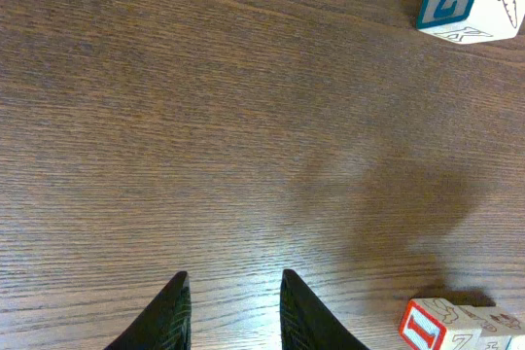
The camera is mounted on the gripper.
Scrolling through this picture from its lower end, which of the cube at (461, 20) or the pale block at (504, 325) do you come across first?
the pale block
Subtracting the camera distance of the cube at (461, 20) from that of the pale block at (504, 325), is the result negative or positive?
positive
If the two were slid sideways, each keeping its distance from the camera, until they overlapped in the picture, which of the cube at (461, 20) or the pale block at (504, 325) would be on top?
the cube
